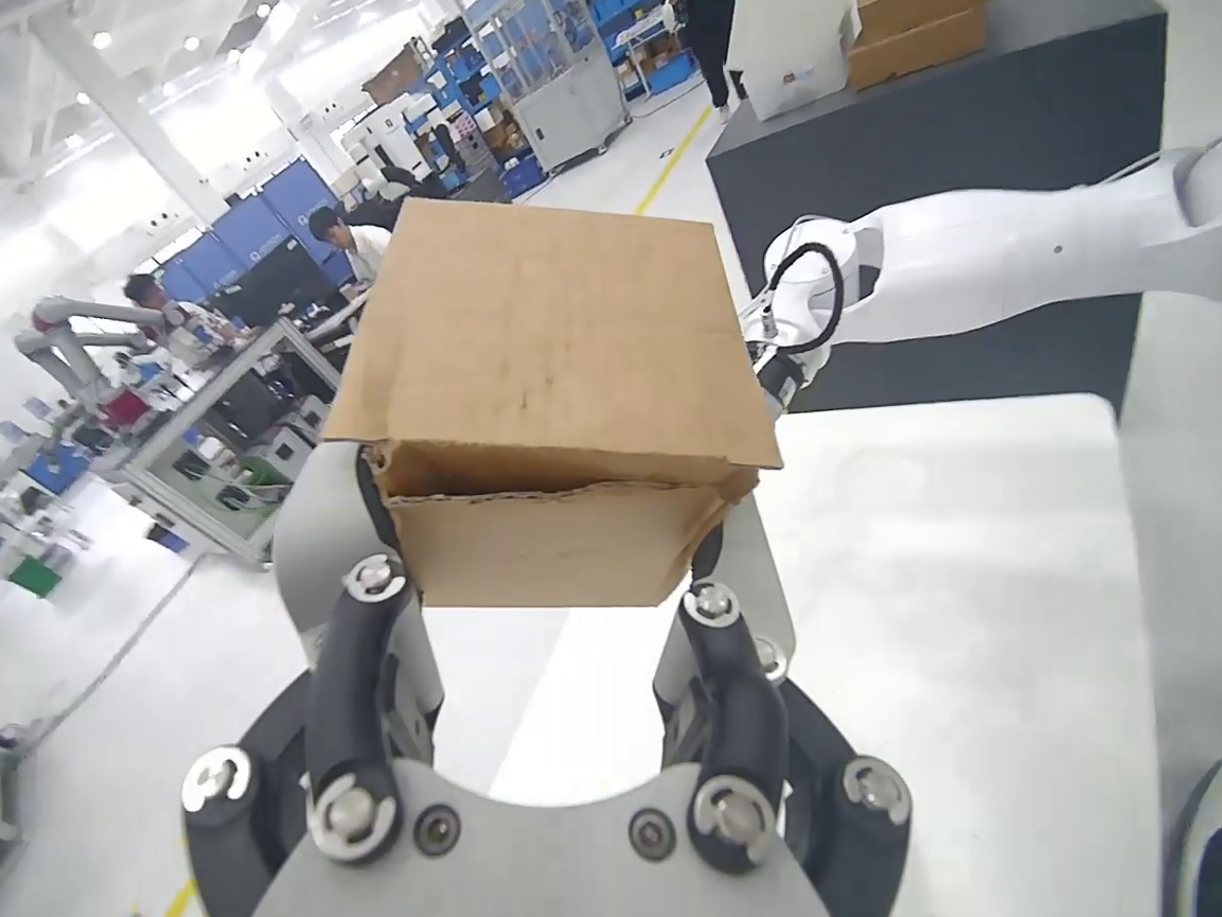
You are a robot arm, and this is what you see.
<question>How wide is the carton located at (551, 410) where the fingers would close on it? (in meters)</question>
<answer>Somewhere near 0.085 m.</answer>
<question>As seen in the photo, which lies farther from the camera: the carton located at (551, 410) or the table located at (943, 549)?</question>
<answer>The table is farther.</answer>
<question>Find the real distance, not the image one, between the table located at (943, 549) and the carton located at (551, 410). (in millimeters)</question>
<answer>Approximately 618 mm.</answer>
